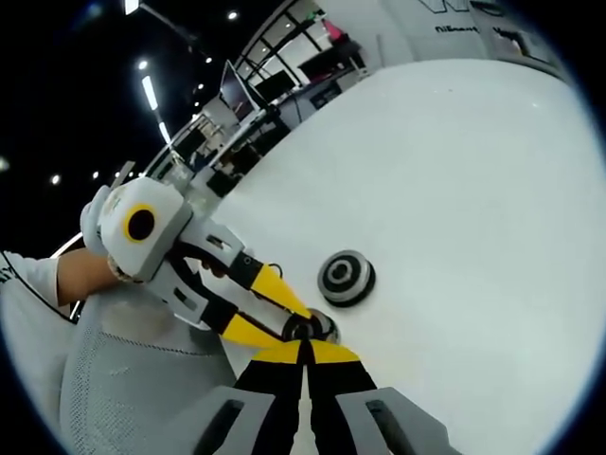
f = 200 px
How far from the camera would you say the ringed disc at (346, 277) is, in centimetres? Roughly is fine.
~14cm
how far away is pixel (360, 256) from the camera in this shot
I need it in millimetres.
~146mm
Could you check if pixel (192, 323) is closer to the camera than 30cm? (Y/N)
Y
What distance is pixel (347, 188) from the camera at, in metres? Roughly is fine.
~0.24m
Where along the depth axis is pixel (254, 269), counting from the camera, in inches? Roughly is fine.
~5in
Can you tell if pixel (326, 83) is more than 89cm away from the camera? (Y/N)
Y
